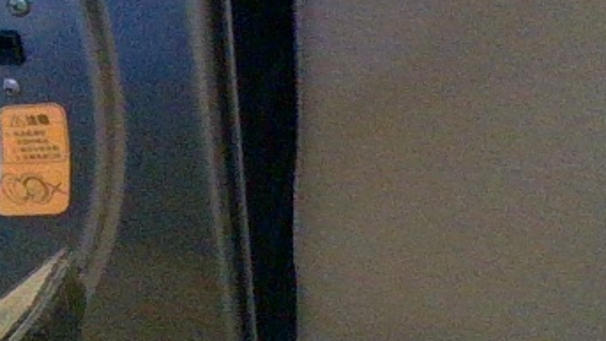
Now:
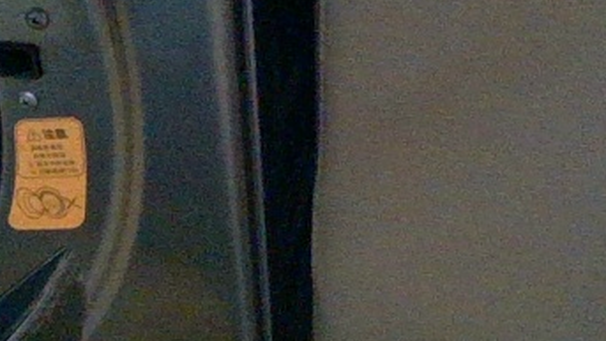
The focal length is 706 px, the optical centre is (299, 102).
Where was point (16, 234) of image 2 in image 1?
[2, 219]
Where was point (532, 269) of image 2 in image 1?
[510, 253]
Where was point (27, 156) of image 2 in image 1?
[11, 142]
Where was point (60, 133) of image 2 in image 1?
[43, 119]
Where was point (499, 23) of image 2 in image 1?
[473, 10]
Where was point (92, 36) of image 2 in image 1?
[73, 23]
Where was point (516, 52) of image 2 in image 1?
[491, 38]
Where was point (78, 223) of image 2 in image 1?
[62, 208]
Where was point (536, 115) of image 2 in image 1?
[511, 101]
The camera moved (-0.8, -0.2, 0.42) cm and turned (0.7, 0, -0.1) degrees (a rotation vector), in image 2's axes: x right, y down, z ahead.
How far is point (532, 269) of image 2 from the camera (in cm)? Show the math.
Match in image 1: (510, 253)
Lens distortion: small
With the camera's turn undone = (510, 253) rotated by (-0.7, 0, 0.1) degrees = (510, 262)
Parallax in x = 510 − 532 = -22 px
Pixels from centre = 510 − 299 = 211 px
Depth = (focal length × move right − pixels from centre × move ahead) / parallax = (706 × (-0.8) − 211 × 0.42) / (-22) = (-564.8 − 88.62) / (-22) = -653.42 / (-22) = 29.7 cm
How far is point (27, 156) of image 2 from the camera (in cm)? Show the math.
Match in image 1: (11, 142)
Lens distortion: small
With the camera's turn undone = (11, 142) rotated by (-0.7, 0, 0.1) degrees = (11, 150)
Parallax in x = 11 − 27 = -16 px
Pixels from centre = 11 − 299 = -288 px
Depth = (focal length × move right − pixels from centre × move ahead) / parallax = (706 × (-0.8) − (-288) × 0.42) / (-16) = (-564.8 − (-120.96)) / (-16) = -443.84 / (-16) = 27.7 cm
